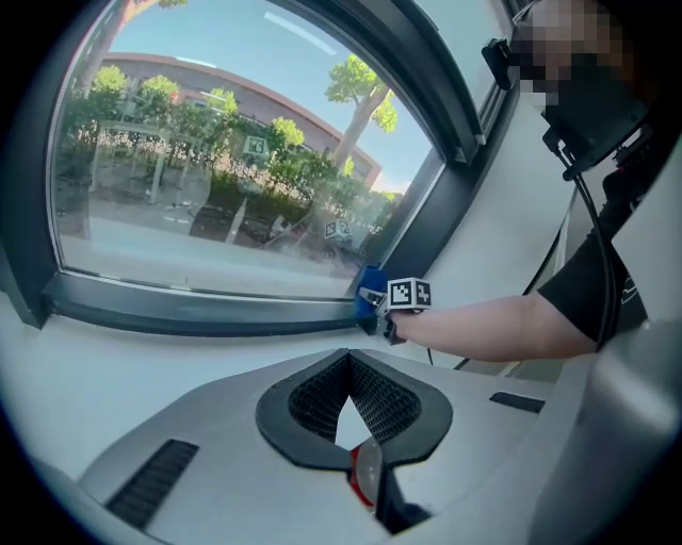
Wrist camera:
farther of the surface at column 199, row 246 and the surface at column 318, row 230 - the surface at column 318, row 230
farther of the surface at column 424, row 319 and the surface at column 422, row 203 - the surface at column 422, row 203
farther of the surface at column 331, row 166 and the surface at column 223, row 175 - the surface at column 331, row 166
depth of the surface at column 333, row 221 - 41.1 centimetres
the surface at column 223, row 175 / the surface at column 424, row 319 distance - 48.1 centimetres
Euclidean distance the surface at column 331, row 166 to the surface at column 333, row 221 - 13.8 centimetres
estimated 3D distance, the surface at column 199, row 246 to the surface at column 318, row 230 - 27.9 centimetres
